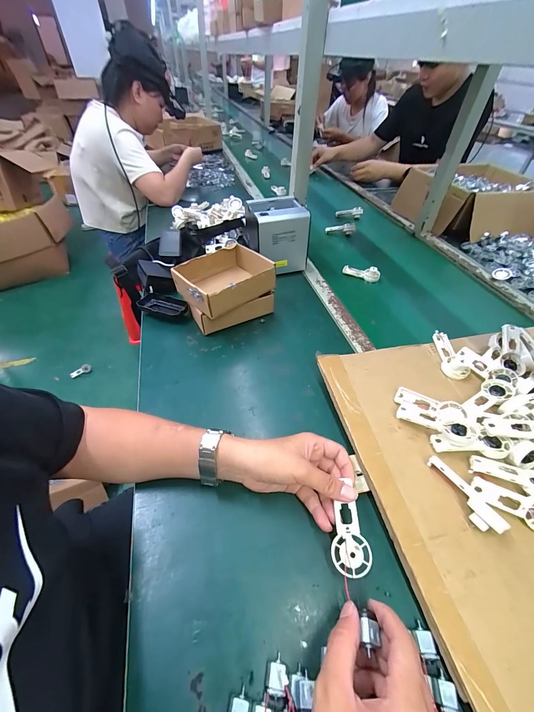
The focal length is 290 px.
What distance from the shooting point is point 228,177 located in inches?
52.30

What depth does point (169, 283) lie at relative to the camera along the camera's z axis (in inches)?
26.48

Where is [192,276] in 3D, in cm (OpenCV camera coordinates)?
(-15.9, -17.0, 61.7)

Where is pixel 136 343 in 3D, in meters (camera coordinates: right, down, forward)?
(-0.724, -0.068, 1.601)

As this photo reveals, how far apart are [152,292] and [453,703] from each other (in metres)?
0.745

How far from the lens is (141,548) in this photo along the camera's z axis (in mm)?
341

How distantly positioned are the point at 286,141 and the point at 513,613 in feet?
9.169

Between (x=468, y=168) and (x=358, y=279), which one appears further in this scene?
(x=468, y=168)

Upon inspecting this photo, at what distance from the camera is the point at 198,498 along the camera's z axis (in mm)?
379

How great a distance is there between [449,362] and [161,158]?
1.450m

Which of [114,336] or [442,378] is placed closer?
[442,378]

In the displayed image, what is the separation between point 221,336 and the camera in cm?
58.4

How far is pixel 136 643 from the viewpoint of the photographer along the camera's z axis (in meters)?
0.286

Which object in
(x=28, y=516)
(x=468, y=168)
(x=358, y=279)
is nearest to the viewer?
(x=28, y=516)

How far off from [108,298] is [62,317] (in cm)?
29.7

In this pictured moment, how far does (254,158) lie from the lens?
169.7cm

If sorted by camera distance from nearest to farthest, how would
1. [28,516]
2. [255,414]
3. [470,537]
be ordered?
[28,516]
[470,537]
[255,414]

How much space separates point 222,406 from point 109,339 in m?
1.398

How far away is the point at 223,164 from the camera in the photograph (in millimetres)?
1447

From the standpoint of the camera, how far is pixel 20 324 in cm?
169.7

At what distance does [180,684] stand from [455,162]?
1.216 meters

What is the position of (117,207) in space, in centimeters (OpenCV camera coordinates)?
(-56.7, -56.3, 108.8)

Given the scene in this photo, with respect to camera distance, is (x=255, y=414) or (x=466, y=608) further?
(x=255, y=414)
